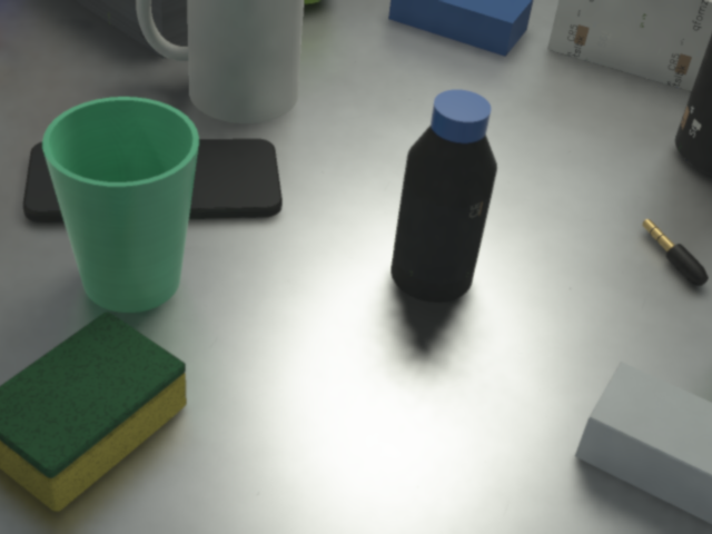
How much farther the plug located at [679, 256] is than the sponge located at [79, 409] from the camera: 155 mm.
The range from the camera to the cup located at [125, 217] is 523 mm.
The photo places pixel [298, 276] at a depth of 613 mm.
